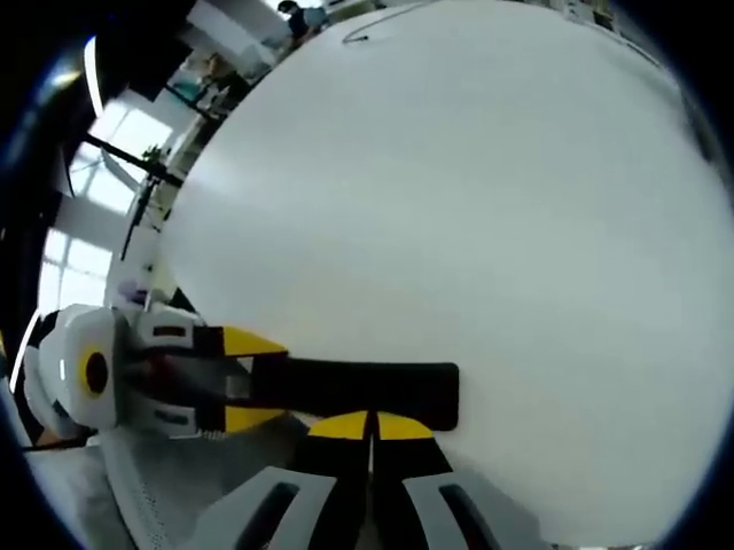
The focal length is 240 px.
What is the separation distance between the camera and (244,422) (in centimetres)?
12.1

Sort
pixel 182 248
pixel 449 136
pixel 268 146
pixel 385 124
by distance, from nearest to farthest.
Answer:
1. pixel 449 136
2. pixel 385 124
3. pixel 268 146
4. pixel 182 248

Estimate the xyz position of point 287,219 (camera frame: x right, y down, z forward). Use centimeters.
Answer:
(-8.0, -7.3, 21.7)

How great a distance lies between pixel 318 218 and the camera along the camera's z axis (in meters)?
0.20

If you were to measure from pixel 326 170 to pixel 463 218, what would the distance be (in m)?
0.14

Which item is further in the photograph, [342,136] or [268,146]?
[268,146]

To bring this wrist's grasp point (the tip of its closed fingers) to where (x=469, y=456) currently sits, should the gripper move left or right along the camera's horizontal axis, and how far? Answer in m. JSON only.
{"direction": "right", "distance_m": 0.046}

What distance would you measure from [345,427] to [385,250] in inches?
4.53

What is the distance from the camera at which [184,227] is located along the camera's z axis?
38.2 cm

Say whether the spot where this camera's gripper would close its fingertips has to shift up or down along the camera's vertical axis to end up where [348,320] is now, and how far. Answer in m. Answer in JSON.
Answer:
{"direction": "up", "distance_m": 0.038}

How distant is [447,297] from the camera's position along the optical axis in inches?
5.42

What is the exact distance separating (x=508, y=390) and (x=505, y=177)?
0.453 feet

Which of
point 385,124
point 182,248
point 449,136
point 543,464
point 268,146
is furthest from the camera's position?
point 182,248

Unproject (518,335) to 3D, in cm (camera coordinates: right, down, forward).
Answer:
(8.2, 2.2, 11.5)

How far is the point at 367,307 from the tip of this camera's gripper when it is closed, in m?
0.06

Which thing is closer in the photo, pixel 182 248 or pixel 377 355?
pixel 377 355

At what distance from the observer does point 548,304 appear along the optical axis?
0.11 m

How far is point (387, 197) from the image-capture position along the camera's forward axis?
0.567ft

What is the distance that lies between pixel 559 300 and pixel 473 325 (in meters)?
0.06

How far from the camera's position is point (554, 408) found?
9.5cm

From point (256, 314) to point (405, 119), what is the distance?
0.23 metres

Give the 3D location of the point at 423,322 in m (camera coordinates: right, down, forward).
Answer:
(0.032, 0.016, 0.140)

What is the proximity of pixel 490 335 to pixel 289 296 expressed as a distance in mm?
151

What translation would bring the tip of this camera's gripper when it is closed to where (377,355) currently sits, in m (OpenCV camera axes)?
(-0.006, -0.017, 0.020)

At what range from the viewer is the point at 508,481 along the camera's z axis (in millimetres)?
92

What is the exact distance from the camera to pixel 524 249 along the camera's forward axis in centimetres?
12.2

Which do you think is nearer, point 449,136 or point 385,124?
point 449,136
